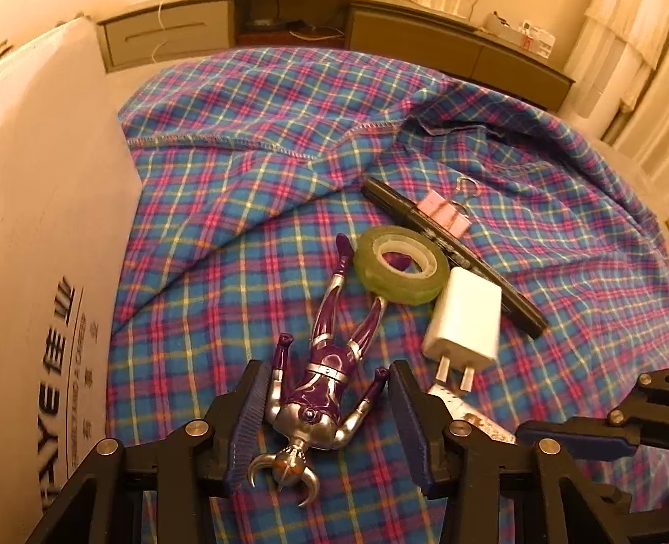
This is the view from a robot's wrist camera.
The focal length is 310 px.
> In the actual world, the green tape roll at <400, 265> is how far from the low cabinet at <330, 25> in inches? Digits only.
61.2
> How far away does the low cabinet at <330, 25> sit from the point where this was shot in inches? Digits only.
45.8
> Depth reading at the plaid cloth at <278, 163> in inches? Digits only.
6.9
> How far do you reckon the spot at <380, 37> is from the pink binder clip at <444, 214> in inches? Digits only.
49.8
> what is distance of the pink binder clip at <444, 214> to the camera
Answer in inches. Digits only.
6.9
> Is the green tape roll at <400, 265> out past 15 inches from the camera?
No
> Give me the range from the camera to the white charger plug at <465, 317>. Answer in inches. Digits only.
5.0
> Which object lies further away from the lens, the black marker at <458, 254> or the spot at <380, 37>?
spot at <380, 37>
